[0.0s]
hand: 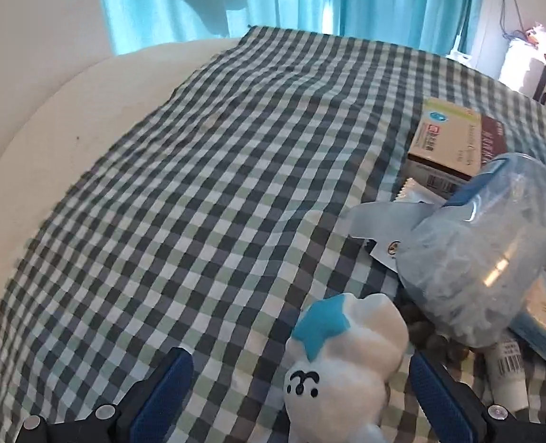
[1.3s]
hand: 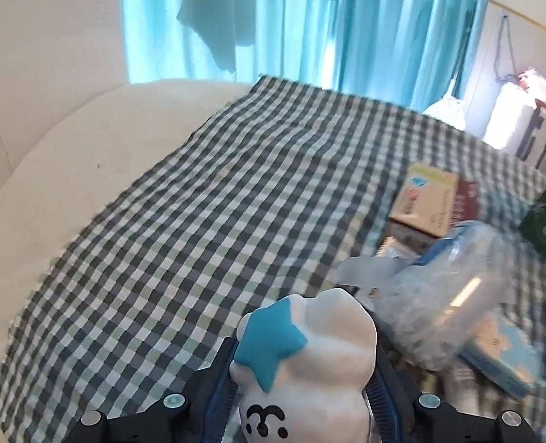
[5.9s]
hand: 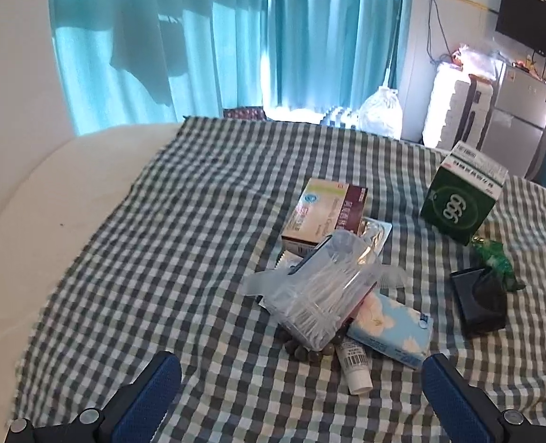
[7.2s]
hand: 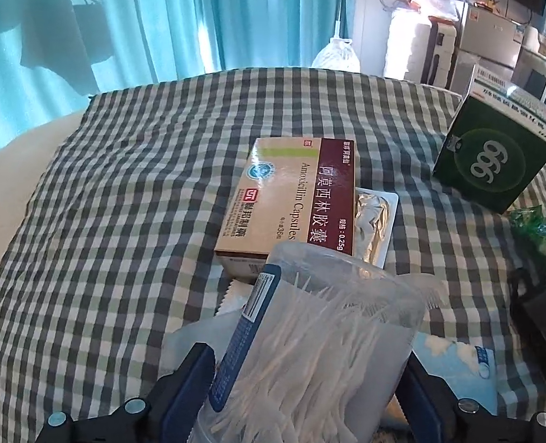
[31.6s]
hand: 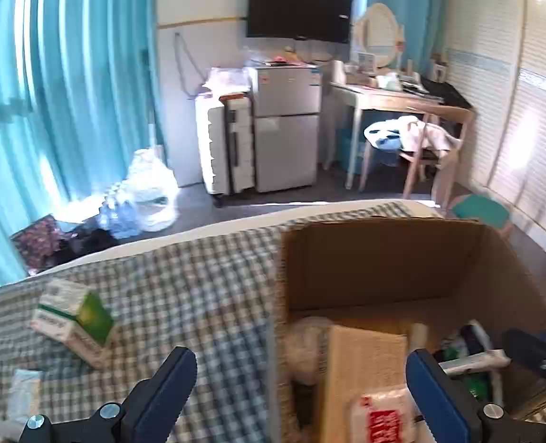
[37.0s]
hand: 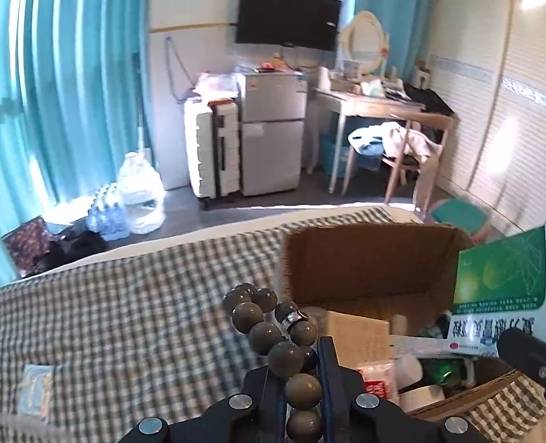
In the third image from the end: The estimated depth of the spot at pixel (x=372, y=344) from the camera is 85 mm.
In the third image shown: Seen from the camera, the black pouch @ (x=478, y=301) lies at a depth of 226 mm.
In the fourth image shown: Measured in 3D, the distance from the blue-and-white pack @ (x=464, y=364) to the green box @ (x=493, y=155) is 153 mm.
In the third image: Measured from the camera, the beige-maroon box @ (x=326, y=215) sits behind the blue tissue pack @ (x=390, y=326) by 85 mm.
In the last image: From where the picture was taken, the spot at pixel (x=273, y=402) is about 72 mm away.
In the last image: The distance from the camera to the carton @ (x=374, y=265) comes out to 392 mm.
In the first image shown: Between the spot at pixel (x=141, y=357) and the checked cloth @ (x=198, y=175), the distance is 137 mm.
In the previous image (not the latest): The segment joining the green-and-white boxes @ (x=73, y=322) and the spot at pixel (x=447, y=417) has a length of 353 mm.
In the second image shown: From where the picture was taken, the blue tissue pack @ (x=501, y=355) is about 137 mm away.
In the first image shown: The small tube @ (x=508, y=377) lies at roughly 96 mm from the camera.
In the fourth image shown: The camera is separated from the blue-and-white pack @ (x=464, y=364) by 113 mm.
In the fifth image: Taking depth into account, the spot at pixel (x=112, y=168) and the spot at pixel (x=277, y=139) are 1190 mm apart.
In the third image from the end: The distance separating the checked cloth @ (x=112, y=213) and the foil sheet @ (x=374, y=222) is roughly 208 mm.
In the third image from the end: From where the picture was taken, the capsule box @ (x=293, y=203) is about 168 mm away.
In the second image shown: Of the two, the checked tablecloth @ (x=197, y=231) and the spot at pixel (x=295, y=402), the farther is the checked tablecloth @ (x=197, y=231).
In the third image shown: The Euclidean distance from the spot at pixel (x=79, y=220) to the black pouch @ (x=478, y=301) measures 528 mm.
